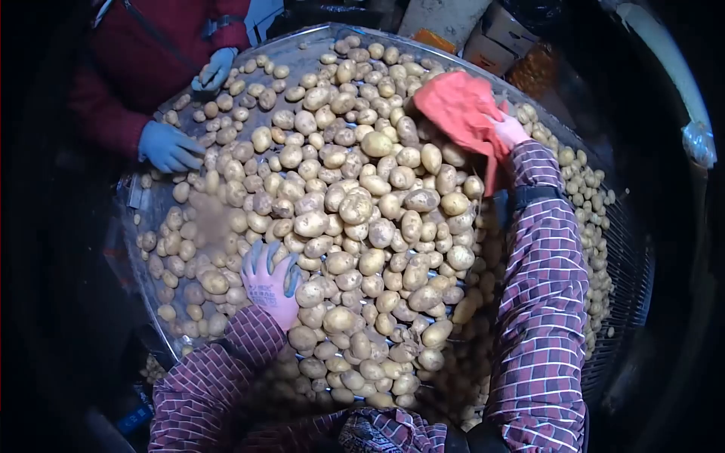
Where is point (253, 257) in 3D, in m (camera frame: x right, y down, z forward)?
(-0.185, 0.056, 0.334)

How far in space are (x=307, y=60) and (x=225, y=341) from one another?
646 millimetres

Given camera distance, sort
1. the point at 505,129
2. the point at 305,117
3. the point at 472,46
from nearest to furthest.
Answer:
1. the point at 505,129
2. the point at 305,117
3. the point at 472,46

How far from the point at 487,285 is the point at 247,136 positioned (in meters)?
0.613

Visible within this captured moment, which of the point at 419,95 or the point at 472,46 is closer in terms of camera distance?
the point at 419,95

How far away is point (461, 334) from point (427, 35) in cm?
108.1

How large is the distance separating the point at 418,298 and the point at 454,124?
29.8 centimetres

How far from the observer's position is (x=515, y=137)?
321mm

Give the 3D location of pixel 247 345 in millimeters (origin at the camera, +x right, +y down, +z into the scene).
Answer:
(-186, 187, 280)

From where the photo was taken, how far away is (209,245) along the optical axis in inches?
15.65

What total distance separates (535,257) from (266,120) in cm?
56.8

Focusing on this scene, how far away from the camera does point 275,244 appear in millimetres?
363

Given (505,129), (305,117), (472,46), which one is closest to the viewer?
(505,129)

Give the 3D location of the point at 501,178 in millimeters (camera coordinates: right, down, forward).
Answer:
(241, -79, 372)

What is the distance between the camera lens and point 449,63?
476mm

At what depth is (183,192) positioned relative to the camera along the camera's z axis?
392mm

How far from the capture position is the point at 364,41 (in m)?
0.481

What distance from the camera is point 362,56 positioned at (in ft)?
1.507

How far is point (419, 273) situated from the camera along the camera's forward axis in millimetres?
377

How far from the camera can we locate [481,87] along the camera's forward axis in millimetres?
341

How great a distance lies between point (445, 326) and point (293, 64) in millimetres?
693

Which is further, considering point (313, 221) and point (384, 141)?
point (384, 141)

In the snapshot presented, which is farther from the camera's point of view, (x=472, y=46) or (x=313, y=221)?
(x=472, y=46)
